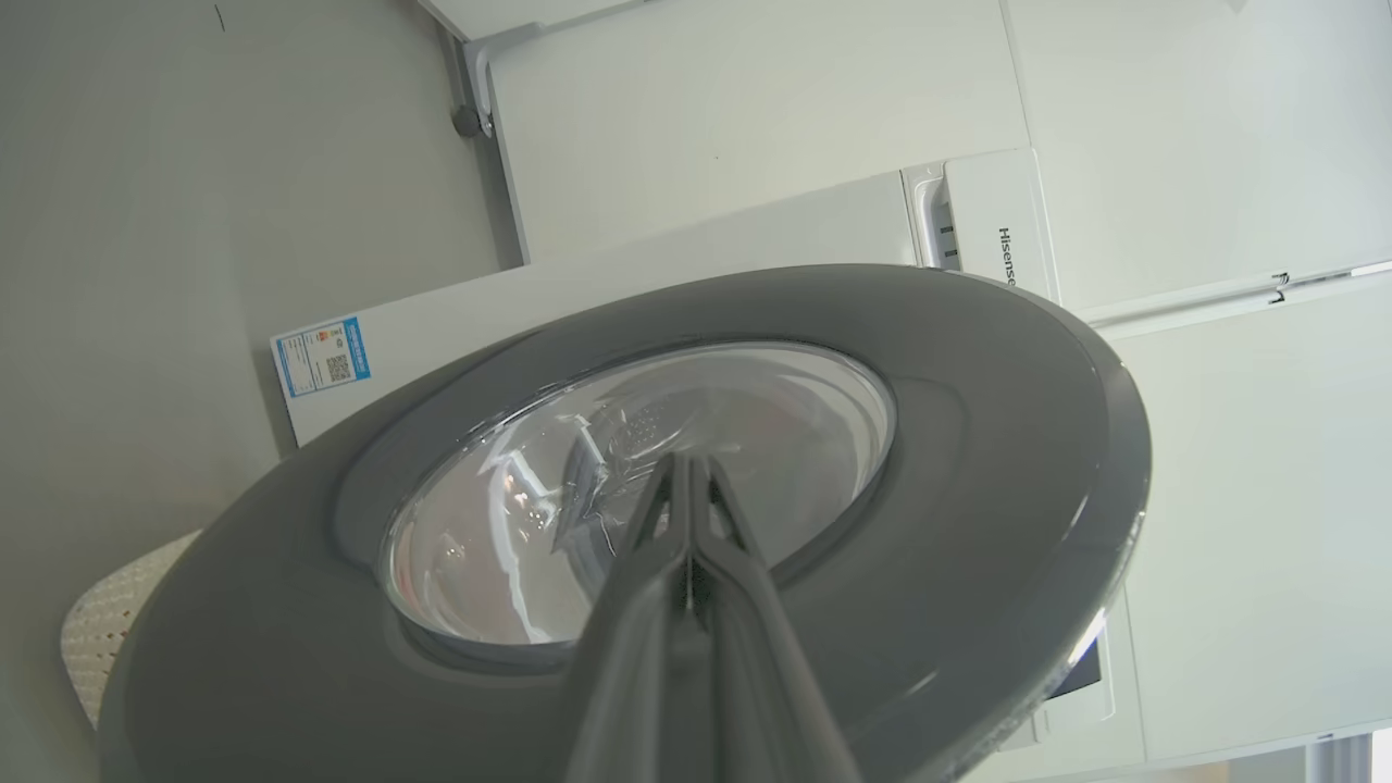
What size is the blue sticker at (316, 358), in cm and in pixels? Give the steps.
Physical size ≈ 8.8 cm
Edges: (280, 368), (363, 346)
Apparent size = √((363 − 280)² + (368 − 346)²) = 86 px
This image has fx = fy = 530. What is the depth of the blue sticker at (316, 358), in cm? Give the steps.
Depth = focal length × physical size / apparent size = 530 × 8.8 / 86 = 54.2 cm
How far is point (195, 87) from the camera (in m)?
0.456
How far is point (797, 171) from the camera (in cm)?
100.6
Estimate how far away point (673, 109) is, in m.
1.026
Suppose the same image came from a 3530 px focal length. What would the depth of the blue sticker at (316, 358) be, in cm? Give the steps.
Depth = focal length × physical size / apparent size = 3530 × 8.8 / 86 = 361.2 cm
